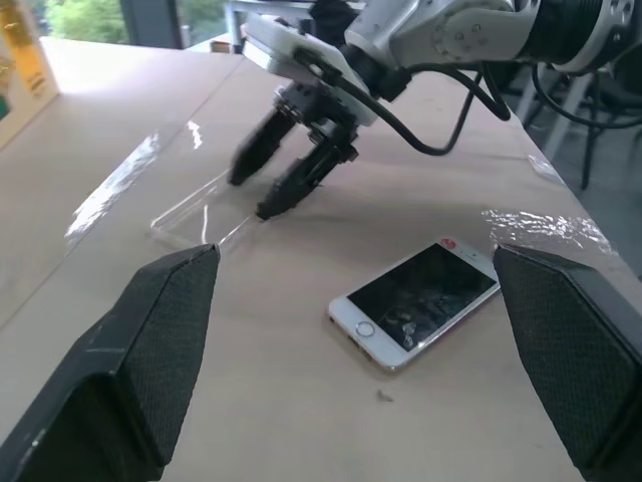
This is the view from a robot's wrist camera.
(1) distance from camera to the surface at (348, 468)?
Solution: 6.2 inches
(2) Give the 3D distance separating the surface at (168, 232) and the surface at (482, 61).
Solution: 9.6 inches
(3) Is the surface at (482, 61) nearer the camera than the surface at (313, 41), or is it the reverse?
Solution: the surface at (313, 41)
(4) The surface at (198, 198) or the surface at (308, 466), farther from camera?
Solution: the surface at (198, 198)
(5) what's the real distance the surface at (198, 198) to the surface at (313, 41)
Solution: 5.5 inches
